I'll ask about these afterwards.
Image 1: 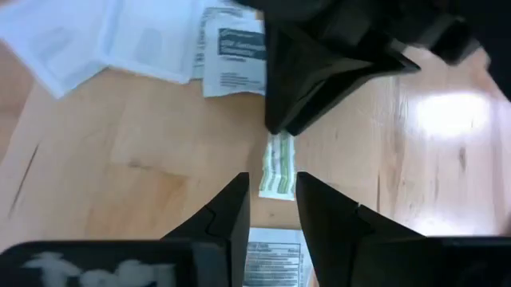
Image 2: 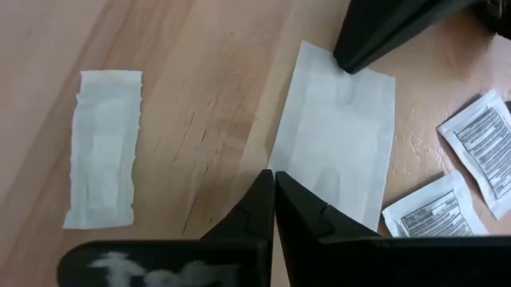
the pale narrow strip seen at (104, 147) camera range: 10.4 cm
